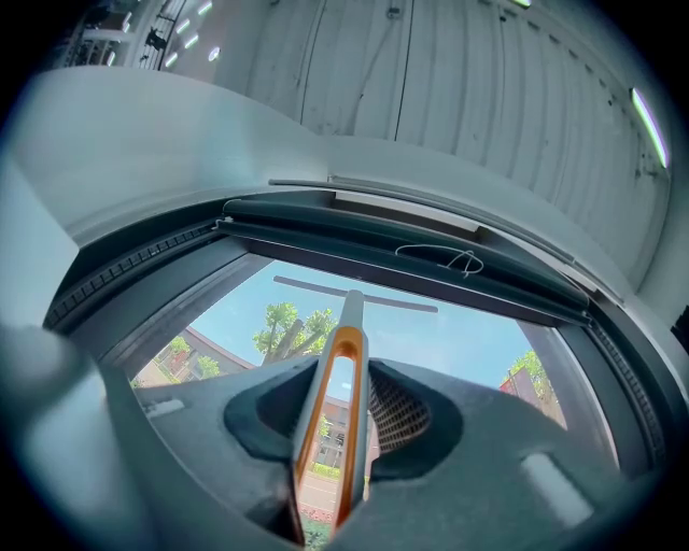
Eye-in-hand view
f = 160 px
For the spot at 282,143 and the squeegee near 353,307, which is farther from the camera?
I'd go with the spot at 282,143.
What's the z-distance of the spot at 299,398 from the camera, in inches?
Maybe 3.1 in.
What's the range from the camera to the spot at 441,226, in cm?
It's 81.3 cm away.
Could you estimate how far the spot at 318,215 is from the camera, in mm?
The camera is 230 mm from the spot at 318,215.
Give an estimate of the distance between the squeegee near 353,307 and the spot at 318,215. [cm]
About 15.5 cm.
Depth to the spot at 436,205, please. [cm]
Looks like 31.9 cm.
